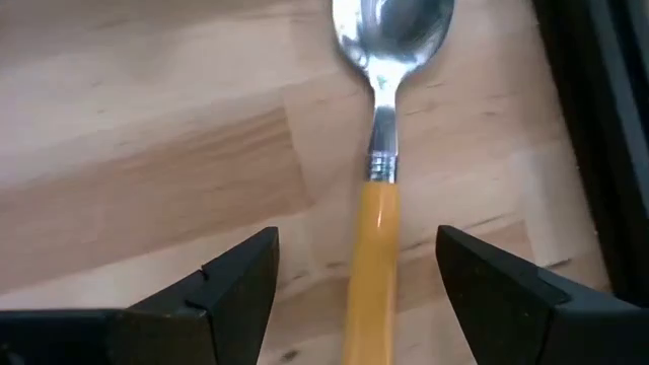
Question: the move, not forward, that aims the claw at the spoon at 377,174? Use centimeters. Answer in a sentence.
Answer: Shift it 0.6 cm to the right and 1.9 cm up.

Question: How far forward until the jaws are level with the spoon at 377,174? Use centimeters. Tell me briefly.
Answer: The spoon at 377,174: 1.0 cm.

